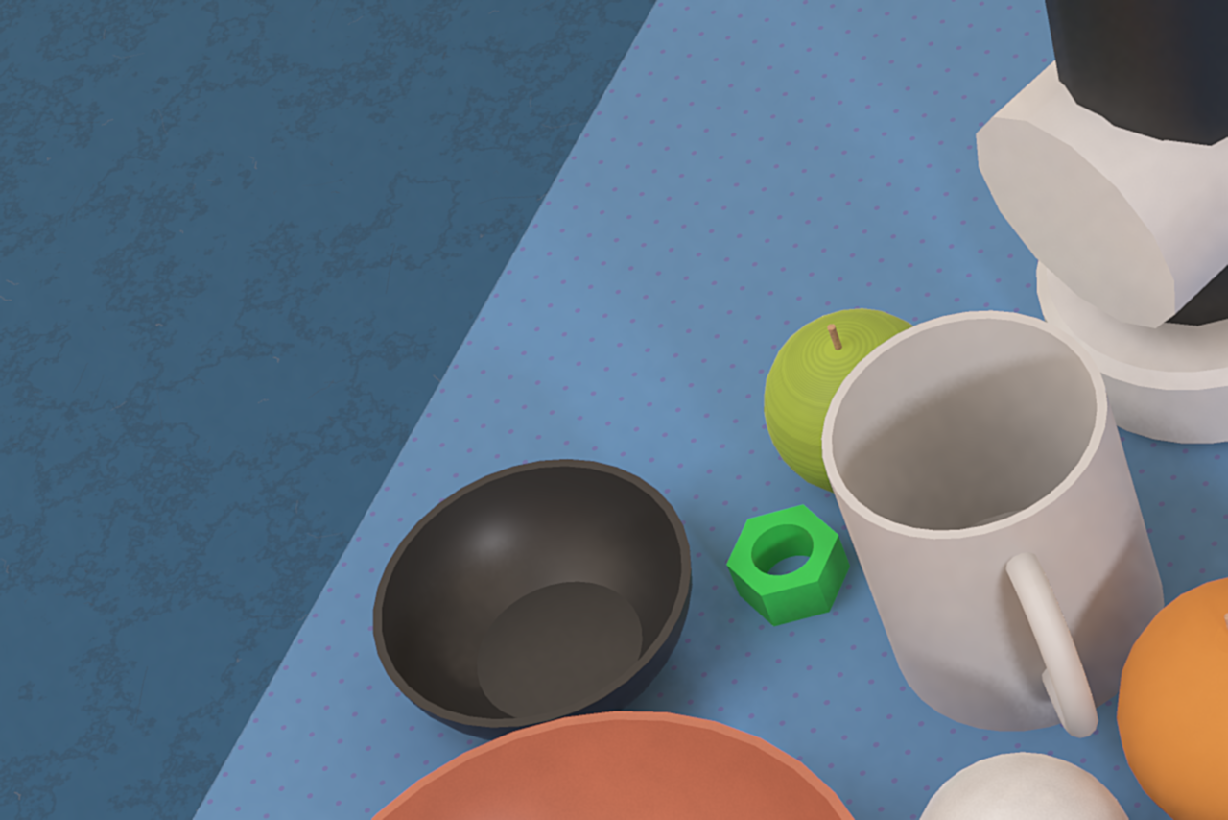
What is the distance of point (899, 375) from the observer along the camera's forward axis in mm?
1291

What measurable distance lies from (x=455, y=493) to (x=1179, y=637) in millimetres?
267

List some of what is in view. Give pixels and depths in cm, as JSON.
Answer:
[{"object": "bowl", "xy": [534, 597], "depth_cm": 138.1}]

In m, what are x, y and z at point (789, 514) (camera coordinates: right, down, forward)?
(0.056, 0.033, 1.357)

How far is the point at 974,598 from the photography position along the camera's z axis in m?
1.25

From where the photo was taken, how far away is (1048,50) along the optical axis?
148.0 cm

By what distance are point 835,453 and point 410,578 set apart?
172 mm

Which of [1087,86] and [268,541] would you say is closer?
[1087,86]

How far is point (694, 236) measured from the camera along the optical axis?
4.822 ft

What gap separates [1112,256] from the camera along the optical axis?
4.262 feet

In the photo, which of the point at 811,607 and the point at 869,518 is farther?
the point at 811,607

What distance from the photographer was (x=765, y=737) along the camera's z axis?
1325 mm

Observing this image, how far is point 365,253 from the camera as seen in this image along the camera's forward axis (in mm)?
2595

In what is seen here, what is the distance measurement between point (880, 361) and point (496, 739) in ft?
0.53

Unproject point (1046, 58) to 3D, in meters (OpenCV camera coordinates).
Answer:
(0.151, -0.123, 1.478)

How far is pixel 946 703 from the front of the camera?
130.4 centimetres

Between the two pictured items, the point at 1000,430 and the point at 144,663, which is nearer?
the point at 1000,430

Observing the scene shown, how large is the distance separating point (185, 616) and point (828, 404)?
1.16 metres
